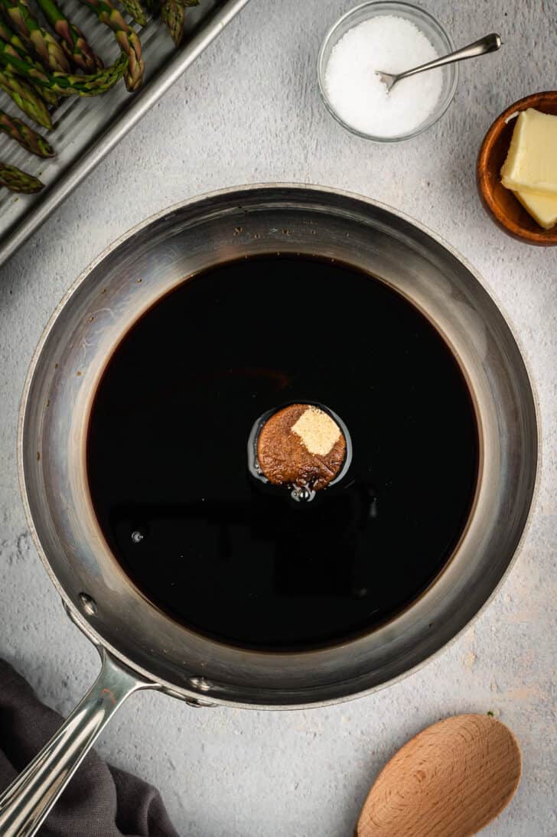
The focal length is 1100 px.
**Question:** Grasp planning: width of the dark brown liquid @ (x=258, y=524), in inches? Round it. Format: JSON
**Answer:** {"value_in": 8}

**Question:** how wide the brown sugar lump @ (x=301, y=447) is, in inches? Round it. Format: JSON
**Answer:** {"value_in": 2}

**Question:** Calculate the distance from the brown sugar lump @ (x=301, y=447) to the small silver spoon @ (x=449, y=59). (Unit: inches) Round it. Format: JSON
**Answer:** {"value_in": 8}

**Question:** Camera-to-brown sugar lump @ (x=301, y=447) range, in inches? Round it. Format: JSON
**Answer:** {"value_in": 23}

